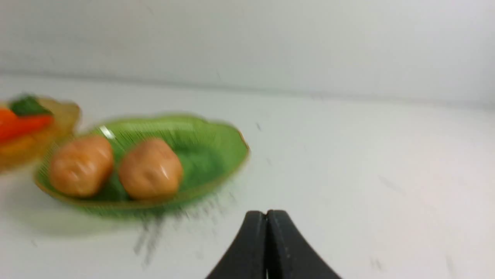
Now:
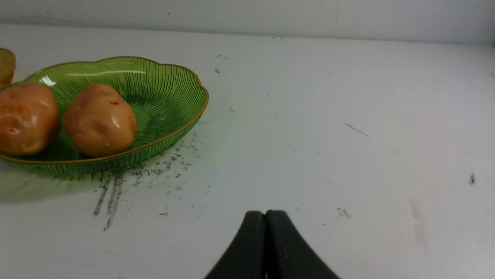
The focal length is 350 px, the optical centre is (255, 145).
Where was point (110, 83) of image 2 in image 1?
[161, 136]
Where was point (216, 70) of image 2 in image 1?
[258, 125]
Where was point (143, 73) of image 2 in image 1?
[190, 127]
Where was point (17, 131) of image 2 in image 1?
[76, 176]
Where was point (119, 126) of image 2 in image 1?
[166, 174]
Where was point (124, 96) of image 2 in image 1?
[173, 148]
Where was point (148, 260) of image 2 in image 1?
out of view
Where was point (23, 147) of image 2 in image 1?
[79, 190]
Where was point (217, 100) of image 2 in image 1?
[257, 153]
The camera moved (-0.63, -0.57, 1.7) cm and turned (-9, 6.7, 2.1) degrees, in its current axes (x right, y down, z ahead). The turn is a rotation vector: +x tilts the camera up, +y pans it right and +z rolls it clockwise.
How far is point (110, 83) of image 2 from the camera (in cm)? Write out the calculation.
Same point in image 1: (161, 136)
Lens distortion: small
Corrected for the turn = (161, 136) rotated by (9, -6.7, -2.1) degrees = (112, 83)
Shift in x = 112 − 110 = 2 px, too small to triangulate
Estimated depth ≈ 48.6 cm
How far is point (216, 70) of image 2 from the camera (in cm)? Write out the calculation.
Same point in image 1: (258, 125)
Lens distortion: small
Corrected for the turn = (258, 125) rotated by (9, -6.7, -2.1) degrees = (215, 69)
Shift in x = 215 − 216 = -1 px, too small to triangulate
Estimated depth ≈ 57.8 cm
